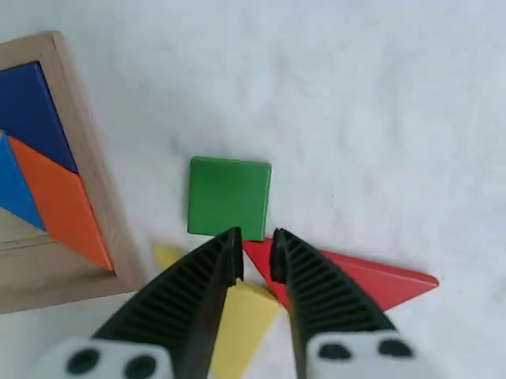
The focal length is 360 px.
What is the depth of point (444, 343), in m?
0.18
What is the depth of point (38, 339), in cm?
19.9
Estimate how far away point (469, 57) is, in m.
0.14
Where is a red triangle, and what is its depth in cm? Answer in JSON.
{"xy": [390, 284], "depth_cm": 16.6}
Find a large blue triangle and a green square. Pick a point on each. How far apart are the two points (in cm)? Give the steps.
Large blue triangle: pixel (16, 199), depth ≈ 16.3 cm
Green square: pixel (229, 189), depth ≈ 15.6 cm
Difference across the image ≈ 9.8 cm
Depth difference = 16.3 - 15.6 = 0.7 cm
Distance = √(difference across the image² + depth difference²) = √(9.8² + 0.7²) = 9.8 cm
